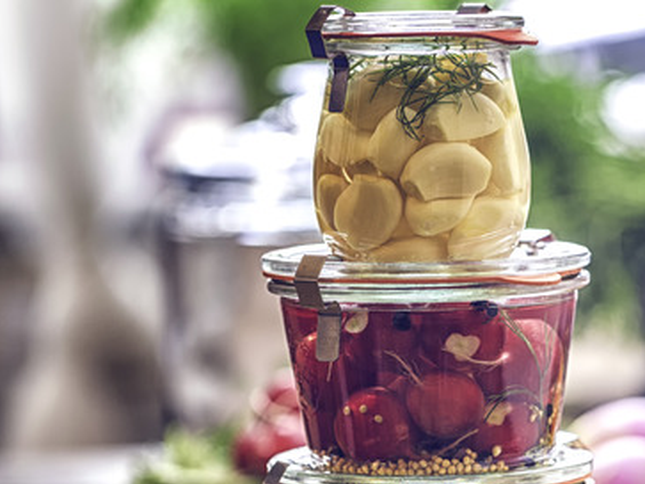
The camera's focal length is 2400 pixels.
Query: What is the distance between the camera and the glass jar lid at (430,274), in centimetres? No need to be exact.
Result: 81
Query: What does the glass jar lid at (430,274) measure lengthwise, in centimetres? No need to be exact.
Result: 11
